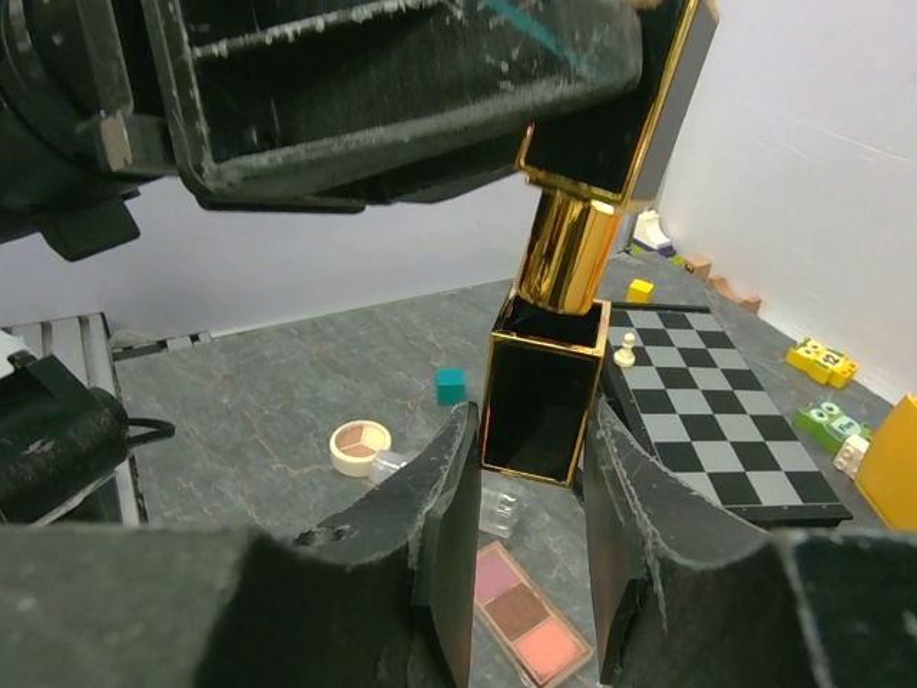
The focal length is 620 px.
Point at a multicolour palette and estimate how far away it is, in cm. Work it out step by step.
Location: (536, 634)
Opposite edges: (498, 635), (544, 597)
Size in the image = sqrt((544 - 498)**2 + (635 - 597)**2) = 60 px
Real size ~ 4.0 cm
Distance from the camera = focal length * real size / size in the image = 620 * 4.0 / 60 = 41.3 cm
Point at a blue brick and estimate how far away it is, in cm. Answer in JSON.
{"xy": [452, 387], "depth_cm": 57.3}
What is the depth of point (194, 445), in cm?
50.0
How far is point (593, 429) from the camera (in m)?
0.123
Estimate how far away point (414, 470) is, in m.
0.100
